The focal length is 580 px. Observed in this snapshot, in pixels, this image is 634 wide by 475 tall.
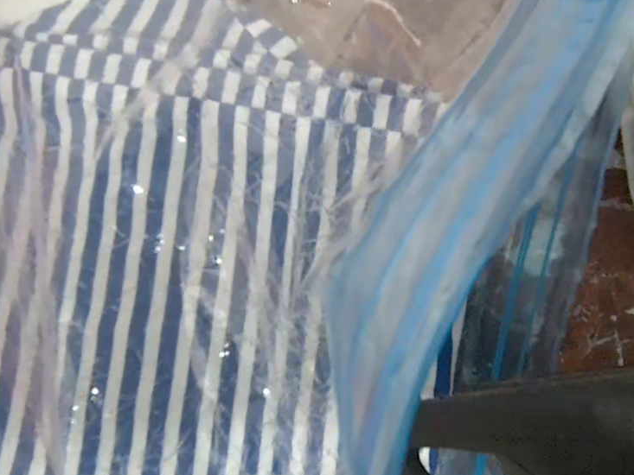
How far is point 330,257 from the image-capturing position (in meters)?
0.181

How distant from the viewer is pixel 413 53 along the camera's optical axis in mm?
195

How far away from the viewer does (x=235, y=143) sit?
19.1 cm

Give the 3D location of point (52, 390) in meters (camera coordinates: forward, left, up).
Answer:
(0.186, 0.081, -0.044)

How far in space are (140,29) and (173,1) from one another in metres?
0.015

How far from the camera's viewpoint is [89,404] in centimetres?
18.4

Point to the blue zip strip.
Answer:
(496, 162)

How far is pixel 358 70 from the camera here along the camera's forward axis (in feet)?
0.638

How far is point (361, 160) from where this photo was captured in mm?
185

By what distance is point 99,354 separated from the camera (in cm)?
18.5

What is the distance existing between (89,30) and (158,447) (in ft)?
0.425

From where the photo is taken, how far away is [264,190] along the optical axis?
0.188 m

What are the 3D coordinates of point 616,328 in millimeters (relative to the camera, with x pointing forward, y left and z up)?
(181, -96, -27)

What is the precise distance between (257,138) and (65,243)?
0.068 m

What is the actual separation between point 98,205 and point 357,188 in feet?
0.272
